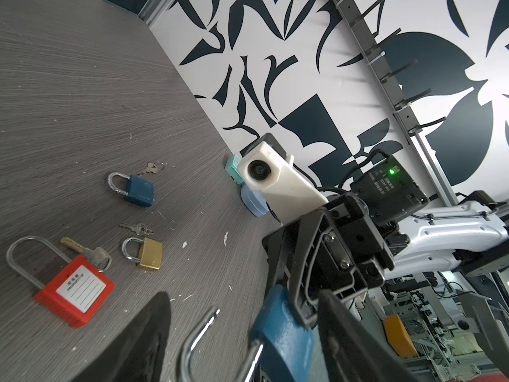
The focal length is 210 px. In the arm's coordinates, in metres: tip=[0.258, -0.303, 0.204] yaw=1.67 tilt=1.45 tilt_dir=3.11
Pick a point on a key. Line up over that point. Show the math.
Key: pixel (87, 253)
Spot straight below the gripper: below the picture
Error right in the picture ≈ -0.036 m
Error up in the picture ≈ 0.096 m
Picture right, in the arm's axes = (cos(yaw), sin(yaw)) = (cos(1.67), sin(1.67)) = (-0.099, 0.995)
Picture up, in the arm's axes = (-sin(yaw), cos(yaw)) = (-0.995, -0.099)
Move = error right * picture right + error up * picture up = -0.036 * (-0.099, 0.995) + 0.096 * (-0.995, -0.099) = (-0.092, -0.045) m
New position = tip + move = (0.258, -0.303) + (-0.092, -0.045) = (0.166, -0.348) m
Distance to move = sqrt((-0.092)^2 + (-0.045)^2) = 0.102 m
Lined up before the move (within 0.02 m)? 0.102 >= 0.02, so no
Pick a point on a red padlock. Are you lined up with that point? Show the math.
Red padlock: pixel (74, 290)
Spot straight below the gripper: below the picture
Error right in the picture ≈ -0.031 m
Error up in the picture ≈ 0.055 m
Picture right, in the arm's axes = (cos(yaw), sin(yaw)) = (cos(1.67), sin(1.67)) = (-0.099, 0.995)
Picture up, in the arm's axes = (-sin(yaw), cos(yaw)) = (-0.995, -0.099)
Move = error right * picture right + error up * picture up = -0.031 * (-0.099, 0.995) + 0.055 * (-0.995, -0.099) = (-0.052, -0.036) m
New position = tip + move = (0.258, -0.303) + (-0.052, -0.036) = (0.206, -0.339) m
Distance to move = sqrt((-0.052)^2 + (-0.036)^2) = 0.063 m
Lined up (within 0.02 m)? 0.063 >= 0.02, so no
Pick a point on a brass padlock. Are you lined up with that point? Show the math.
Brass padlock: pixel (149, 254)
Spot straight below the gripper: below the picture
Error right in the picture ≈ 0.026 m
Error up in the picture ≈ 0.125 m
Picture right, in the arm's axes = (cos(yaw), sin(yaw)) = (cos(1.67), sin(1.67)) = (-0.099, 0.995)
Picture up, in the arm's axes = (-sin(yaw), cos(yaw)) = (-0.995, -0.099)
Move = error right * picture right + error up * picture up = 0.026 * (-0.099, 0.995) + 0.125 * (-0.995, -0.099) = (-0.127, 0.013) m
New position = tip + move = (0.258, -0.303) + (-0.127, 0.013) = (0.131, -0.290) m
Distance to move = sqrt((-0.127)^2 + 0.013^2) = 0.128 m
Lined up (within 0.02 m)? 0.128 >= 0.02, so no
